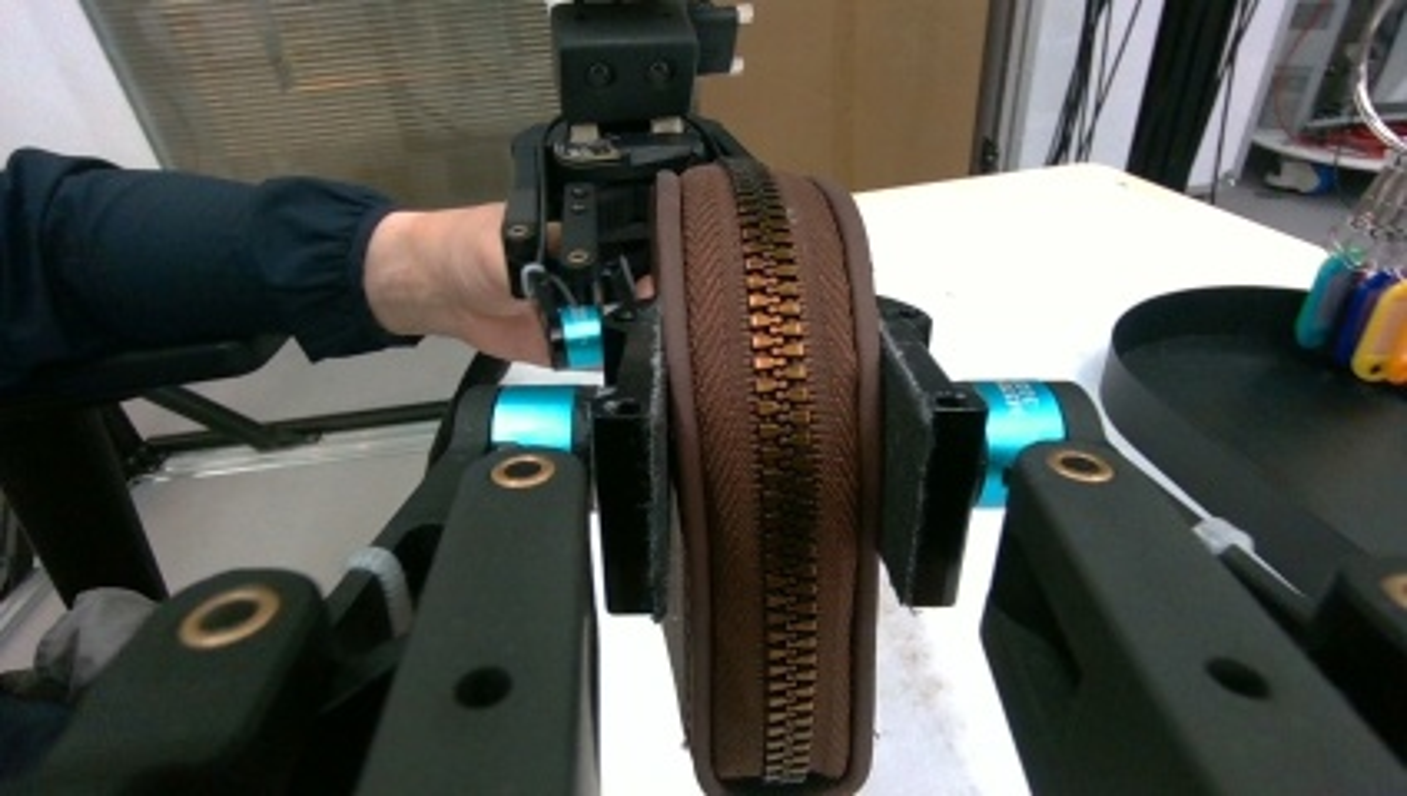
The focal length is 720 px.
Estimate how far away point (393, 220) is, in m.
0.299
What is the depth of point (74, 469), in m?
0.383
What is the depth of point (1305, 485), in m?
0.286
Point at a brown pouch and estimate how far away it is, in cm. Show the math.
Location: (764, 280)
Opposite edges: (676, 480), (878, 472)
Apparent span = sqrt((878 - 676)**2 + (480 - 472)**2) = 202 px
True span ~ 2.7 cm
Depth = focal length * true span / apparent span = 720 * 2.7 / 202 = 9.6 cm
